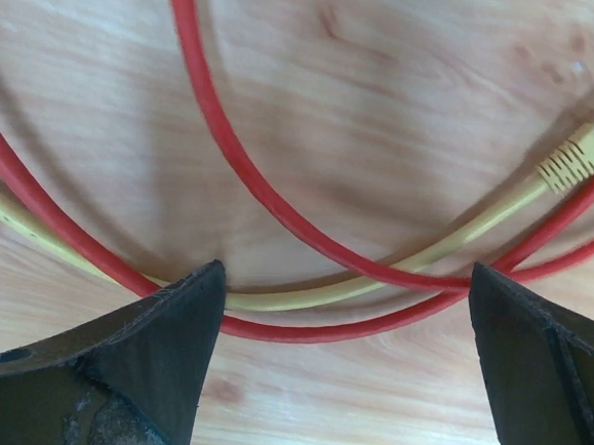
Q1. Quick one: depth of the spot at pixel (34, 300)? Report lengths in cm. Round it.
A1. 16cm

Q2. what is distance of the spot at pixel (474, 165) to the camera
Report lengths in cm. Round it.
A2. 14cm

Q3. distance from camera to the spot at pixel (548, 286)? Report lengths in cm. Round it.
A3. 17cm

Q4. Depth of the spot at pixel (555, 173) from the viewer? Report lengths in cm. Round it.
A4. 14cm

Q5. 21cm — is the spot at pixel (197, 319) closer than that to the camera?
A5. yes

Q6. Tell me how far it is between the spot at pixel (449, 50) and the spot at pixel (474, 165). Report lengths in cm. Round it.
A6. 4cm

